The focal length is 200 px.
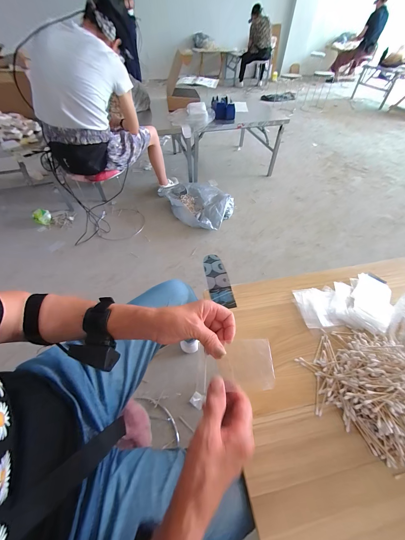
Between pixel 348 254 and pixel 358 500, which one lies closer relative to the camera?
pixel 358 500

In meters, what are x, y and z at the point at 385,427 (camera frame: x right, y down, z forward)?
(0.296, 0.255, 0.326)

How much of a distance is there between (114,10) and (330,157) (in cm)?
220.9

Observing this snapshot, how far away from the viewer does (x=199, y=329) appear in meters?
0.284

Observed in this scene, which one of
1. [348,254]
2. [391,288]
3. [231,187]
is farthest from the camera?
[231,187]

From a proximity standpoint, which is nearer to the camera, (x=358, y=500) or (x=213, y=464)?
(x=213, y=464)

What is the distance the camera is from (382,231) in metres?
1.449

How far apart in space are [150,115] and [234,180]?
33.45 inches

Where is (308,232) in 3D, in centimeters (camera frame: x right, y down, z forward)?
(76.1, -26.9, 144.5)

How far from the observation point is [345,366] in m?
0.399

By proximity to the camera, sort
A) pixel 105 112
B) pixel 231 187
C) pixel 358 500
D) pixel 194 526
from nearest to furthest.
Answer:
pixel 194 526 → pixel 358 500 → pixel 105 112 → pixel 231 187

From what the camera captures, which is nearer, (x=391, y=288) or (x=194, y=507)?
(x=194, y=507)

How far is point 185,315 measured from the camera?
29.2 cm

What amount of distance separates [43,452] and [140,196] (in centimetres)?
170.0

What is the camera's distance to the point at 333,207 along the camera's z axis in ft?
5.297

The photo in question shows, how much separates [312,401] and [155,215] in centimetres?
149.0

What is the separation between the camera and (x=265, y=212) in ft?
5.144

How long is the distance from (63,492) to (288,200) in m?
1.880

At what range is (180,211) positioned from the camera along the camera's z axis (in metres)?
1.468

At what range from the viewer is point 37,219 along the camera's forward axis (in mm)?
1412

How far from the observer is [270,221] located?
4.952 ft

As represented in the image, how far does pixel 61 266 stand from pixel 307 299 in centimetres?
137.1

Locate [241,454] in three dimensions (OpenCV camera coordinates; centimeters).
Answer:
(4.2, 19.8, 21.5)
